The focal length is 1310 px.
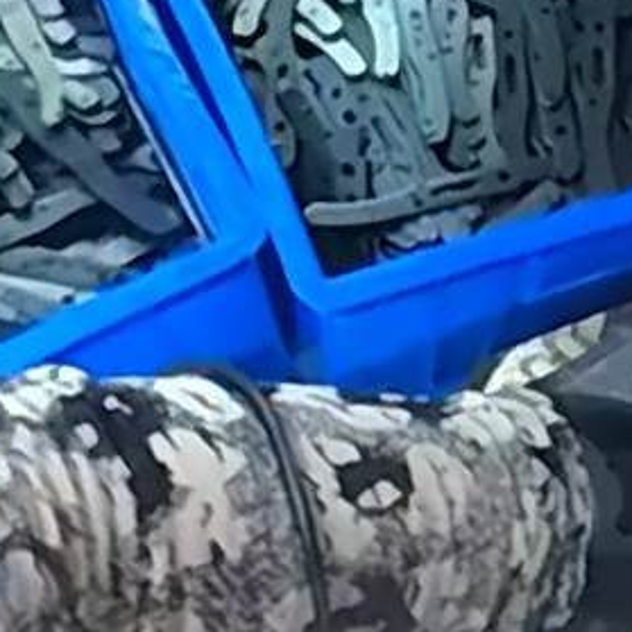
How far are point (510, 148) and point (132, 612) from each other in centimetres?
42.9

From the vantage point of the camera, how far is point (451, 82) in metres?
0.67

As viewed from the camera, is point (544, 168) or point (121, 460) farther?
point (544, 168)

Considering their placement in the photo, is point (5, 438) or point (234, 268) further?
point (234, 268)

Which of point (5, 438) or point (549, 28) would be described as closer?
point (5, 438)

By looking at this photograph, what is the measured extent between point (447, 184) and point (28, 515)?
41.7 centimetres

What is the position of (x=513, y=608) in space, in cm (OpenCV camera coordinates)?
(4.8, 7.1, 32.2)

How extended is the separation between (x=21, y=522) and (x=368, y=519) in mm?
77

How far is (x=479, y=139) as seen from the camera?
0.65 meters

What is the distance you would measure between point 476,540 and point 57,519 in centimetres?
10.0

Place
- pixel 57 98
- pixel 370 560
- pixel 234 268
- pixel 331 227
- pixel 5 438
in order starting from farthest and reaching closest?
1. pixel 57 98
2. pixel 331 227
3. pixel 234 268
4. pixel 370 560
5. pixel 5 438

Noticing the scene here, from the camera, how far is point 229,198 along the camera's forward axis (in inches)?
22.14

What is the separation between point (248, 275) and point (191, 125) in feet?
0.27

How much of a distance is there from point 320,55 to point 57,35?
0.472 feet

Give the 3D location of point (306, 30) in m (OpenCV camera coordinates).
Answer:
(-0.005, -0.152, 0.692)

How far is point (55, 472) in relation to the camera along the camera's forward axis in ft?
0.86

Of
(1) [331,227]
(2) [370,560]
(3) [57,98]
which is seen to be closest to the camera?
(2) [370,560]

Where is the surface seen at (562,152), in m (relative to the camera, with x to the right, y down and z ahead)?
(0.125, -0.082, 0.650)

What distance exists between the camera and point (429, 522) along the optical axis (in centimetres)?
30.0

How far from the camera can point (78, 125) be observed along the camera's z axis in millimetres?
686

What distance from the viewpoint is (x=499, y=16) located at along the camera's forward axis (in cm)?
68.9

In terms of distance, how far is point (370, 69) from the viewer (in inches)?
26.55

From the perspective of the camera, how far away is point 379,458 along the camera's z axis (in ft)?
0.98
